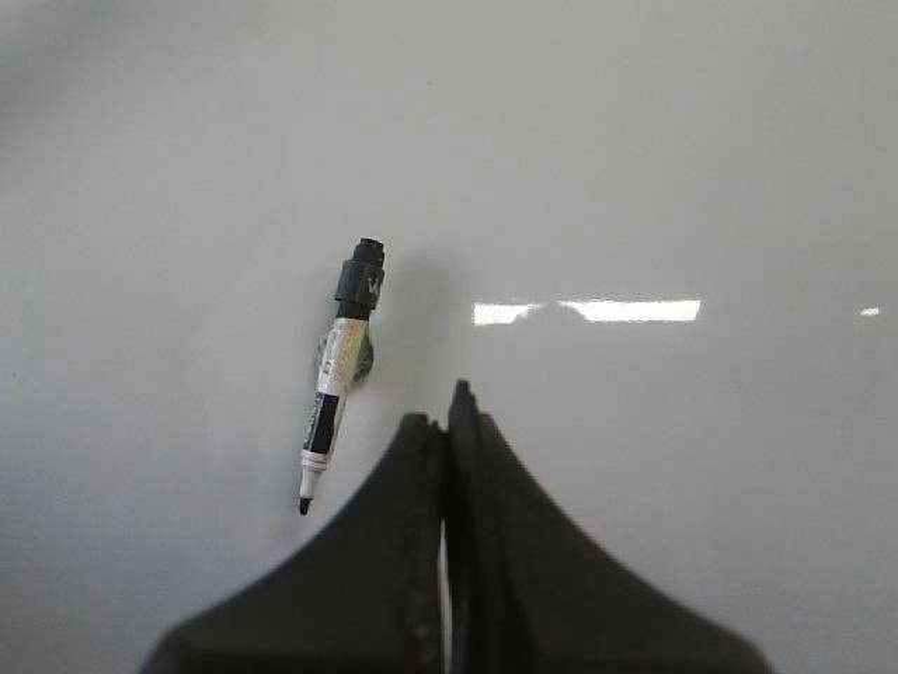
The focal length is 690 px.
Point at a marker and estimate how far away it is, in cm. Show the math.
Pixel: (359, 281)
Edges: (300, 510), (371, 240)
Size in pixels = √((371 − 300)² + (510 − 240)²) = 279 px
Real size ≈ 13.9 cm
Distance = focal length × real size / size in pixels = 690 × 13.9 / 279 = 34.4 cm
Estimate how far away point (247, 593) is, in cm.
6.5
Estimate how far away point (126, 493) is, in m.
0.355
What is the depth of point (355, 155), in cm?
37.7
